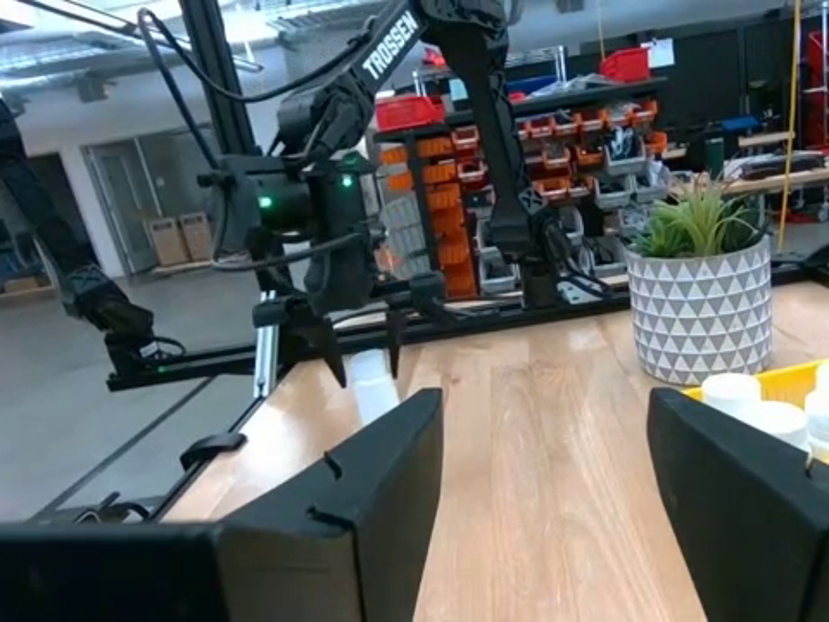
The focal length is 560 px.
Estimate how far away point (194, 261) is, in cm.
499.9
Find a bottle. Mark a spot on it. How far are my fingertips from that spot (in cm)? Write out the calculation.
Where the fingertips would meet: at (547, 408), depth ≈ 10.9 cm
Bottle: at (373, 387), depth ≈ 54.3 cm
Ahead = object depth - fingertip depth = 54.3 - 10.9 = 43.4 cm
Right of the fingertips ≈ -12.7 cm
Down from the fingertips ≈ 5.4 cm
Total distance = √(ahead² + right² + down²) = √(43.4² + (-12.7)² + 5.4²) = 45.5 cm
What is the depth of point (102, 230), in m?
4.85
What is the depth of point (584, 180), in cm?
218.6
